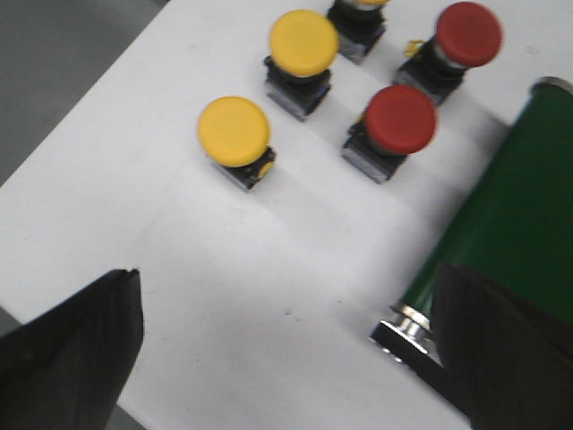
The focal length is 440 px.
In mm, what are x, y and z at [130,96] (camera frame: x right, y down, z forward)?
(-108, -69, 305)

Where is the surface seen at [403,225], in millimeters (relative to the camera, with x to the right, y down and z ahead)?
(78, 19, 298)

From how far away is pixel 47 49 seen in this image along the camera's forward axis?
110.8 cm

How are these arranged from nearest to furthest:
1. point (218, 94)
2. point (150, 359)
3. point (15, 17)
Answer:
1. point (150, 359)
2. point (218, 94)
3. point (15, 17)

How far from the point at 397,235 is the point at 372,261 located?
0.02 m

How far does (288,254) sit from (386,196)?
0.255 feet

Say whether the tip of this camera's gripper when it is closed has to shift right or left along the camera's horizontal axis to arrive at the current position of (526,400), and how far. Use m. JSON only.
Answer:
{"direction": "right", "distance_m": 0.043}

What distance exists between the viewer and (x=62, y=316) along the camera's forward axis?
0.09m

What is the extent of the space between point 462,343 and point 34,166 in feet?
0.94

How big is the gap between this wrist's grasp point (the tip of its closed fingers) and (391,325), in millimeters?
122

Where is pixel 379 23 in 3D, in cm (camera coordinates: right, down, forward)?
(6.0, -11.2, 28.8)

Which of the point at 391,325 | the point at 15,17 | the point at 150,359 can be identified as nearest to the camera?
the point at 391,325

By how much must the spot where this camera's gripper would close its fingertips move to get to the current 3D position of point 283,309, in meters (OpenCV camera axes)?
(-0.002, 0.040, 0.168)

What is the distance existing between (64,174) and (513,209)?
0.27 m

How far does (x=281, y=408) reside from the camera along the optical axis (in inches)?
10.78

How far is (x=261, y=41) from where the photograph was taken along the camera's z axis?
0.32 m

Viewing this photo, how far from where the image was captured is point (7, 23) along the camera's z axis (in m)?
1.11

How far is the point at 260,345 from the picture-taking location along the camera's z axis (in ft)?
0.92

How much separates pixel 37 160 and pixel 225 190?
0.410ft

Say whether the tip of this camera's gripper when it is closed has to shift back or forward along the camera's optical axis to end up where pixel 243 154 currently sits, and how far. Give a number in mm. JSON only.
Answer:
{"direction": "forward", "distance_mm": 109}

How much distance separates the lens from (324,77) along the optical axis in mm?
274

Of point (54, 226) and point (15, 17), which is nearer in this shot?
point (54, 226)

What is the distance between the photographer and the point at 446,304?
111 mm

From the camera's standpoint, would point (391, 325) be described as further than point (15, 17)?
No

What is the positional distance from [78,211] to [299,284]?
152 mm

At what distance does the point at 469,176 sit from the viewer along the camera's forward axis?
1.005ft
